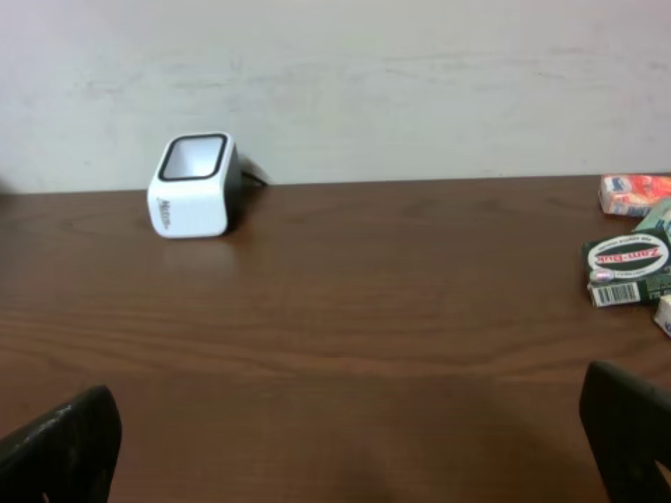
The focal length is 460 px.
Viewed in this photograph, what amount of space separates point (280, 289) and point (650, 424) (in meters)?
0.363

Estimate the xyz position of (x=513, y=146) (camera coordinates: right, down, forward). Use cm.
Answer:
(22.7, -13.4, 57.3)

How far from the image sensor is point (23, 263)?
1.666 ft

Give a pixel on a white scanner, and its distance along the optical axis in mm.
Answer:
[190, 185], 497 mm

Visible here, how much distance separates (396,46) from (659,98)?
0.318 metres

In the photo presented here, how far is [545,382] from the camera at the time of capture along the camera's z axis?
0.304m

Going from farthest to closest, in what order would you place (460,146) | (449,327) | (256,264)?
(460,146) → (256,264) → (449,327)

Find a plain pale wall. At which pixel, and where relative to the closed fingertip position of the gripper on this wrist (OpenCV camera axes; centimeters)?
(481, 70), offset (17.2, -24.8, 43.6)

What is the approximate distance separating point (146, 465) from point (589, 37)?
592mm

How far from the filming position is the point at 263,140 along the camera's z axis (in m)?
0.606

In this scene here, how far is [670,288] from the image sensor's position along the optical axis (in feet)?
1.108

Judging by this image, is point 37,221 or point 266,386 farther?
point 37,221

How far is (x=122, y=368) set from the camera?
350 millimetres

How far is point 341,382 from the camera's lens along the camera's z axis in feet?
1.051

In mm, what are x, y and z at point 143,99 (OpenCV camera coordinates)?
(-254, -201, 597)

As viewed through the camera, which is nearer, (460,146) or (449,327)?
(449,327)

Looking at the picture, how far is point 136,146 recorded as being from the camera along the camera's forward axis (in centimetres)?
63.3

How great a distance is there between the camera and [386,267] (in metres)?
0.438

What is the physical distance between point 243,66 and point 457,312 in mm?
396
